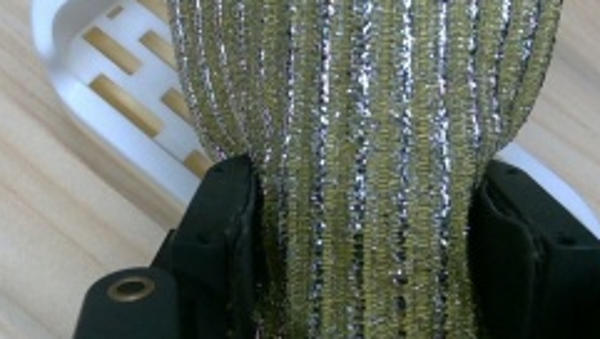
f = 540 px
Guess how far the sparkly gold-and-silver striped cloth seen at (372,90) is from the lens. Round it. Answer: 0.08 m
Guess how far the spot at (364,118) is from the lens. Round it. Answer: 0.08 m
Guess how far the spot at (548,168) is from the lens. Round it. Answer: 0.17 m
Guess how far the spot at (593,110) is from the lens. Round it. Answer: 0.18 m
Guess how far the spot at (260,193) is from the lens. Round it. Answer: 0.09 m
